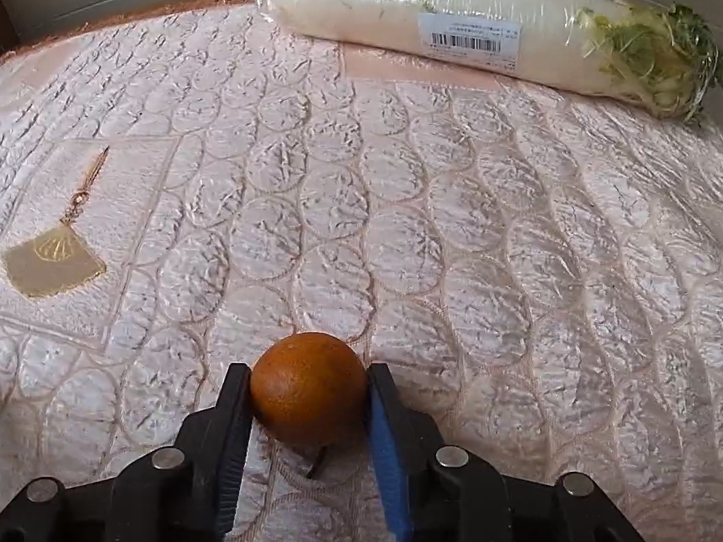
[request] Someone faces the lens and wants the bagged white radish. Starting from the orange at (309,388), which way should they reach, their right or left?
[reply] Left.
[request] Which way should the camera turn, left or right, for the bagged white radish to still be visible after whatever is at the centre of the current view has left the frame?
[reply] Right.
[request] If a radar at the camera scanned the scene, which of the orange at (309,388) or the bagged white radish would give the longer echo delay?
[reply] The bagged white radish.
[request] Scrolling through this picture from its lower end, which of the orange at (309,388) or the bagged white radish do you come across first?
[reply] The orange.
